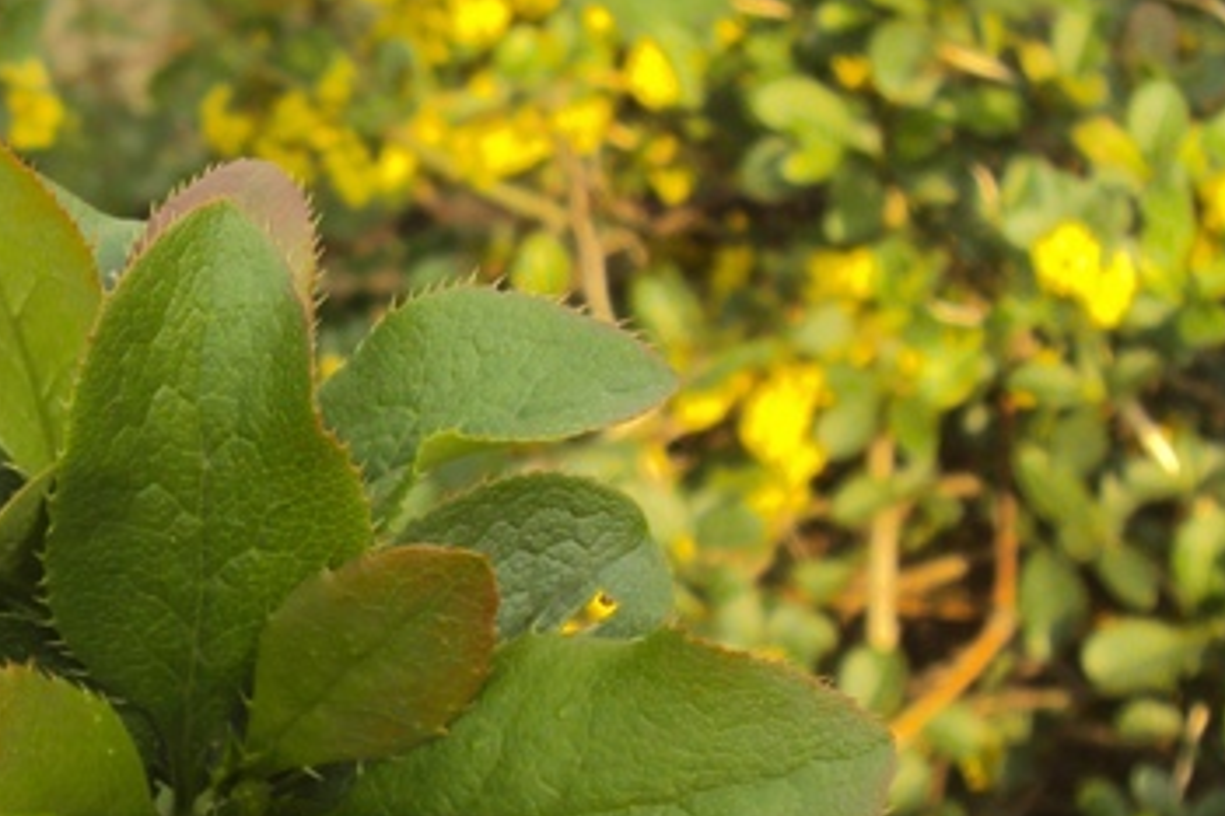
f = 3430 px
Would the green leaf seen at column 197, row 485 make it through a 0.043 m-wide passage? Return a boolean.
True
What length does the green leaf seen at column 197, row 485 have? Answer in a sentence.
In real life, the green leaf seen at column 197, row 485 is about 0.039 m long.
The green leaf seen at column 197, row 485 is how far from the camera? Answer in a sentence.
In this image, the depth of the green leaf seen at column 197, row 485 is roughly 0.233 m.
